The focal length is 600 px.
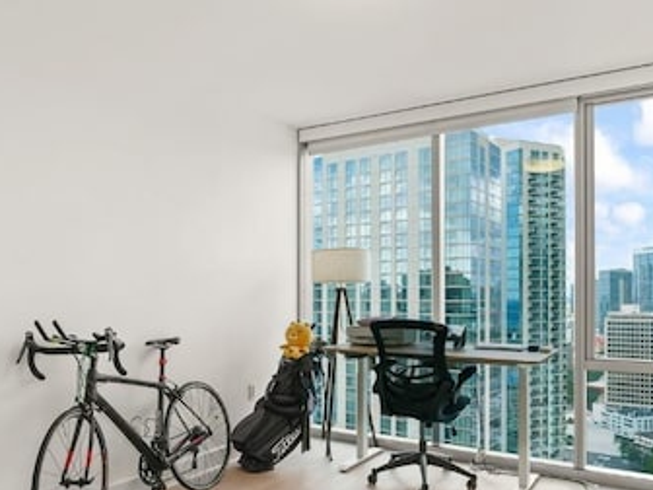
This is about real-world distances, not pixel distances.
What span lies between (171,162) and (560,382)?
115 inches

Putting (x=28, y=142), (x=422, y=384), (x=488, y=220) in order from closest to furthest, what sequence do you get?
(x=28, y=142)
(x=422, y=384)
(x=488, y=220)

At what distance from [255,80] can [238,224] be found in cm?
100

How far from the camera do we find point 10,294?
277 centimetres

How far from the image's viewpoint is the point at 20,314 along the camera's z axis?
9.21 feet

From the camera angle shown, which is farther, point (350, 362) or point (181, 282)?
point (350, 362)

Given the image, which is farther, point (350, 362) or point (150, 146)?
point (350, 362)

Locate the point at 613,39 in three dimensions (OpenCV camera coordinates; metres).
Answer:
(1.55, -1.10, 3.41)

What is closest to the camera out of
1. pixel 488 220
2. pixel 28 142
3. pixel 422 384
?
pixel 28 142

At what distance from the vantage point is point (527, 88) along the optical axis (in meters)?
4.14

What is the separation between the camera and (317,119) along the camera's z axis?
192 inches

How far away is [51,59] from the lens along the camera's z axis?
307 centimetres

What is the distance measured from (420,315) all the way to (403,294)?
225mm

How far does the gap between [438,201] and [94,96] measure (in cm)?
252

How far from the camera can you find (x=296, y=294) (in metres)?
4.96

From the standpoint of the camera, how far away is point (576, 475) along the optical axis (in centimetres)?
377

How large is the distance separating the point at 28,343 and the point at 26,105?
45.7 inches

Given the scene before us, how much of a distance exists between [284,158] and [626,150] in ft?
8.06

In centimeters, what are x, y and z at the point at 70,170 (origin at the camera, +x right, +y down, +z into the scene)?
(-135, -39, 312)

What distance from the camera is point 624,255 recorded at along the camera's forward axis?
12.7ft

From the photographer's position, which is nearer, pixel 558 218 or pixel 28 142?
pixel 28 142

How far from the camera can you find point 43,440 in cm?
263

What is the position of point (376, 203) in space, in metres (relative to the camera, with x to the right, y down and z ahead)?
(0.39, -0.32, 4.86)
